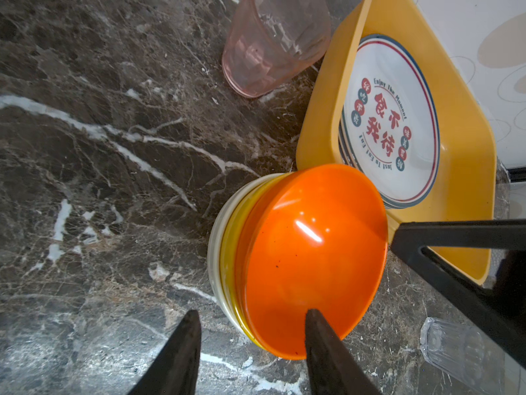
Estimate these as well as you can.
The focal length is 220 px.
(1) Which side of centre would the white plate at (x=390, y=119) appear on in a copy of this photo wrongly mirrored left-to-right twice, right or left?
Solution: right
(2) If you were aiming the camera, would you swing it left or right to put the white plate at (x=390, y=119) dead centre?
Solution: right
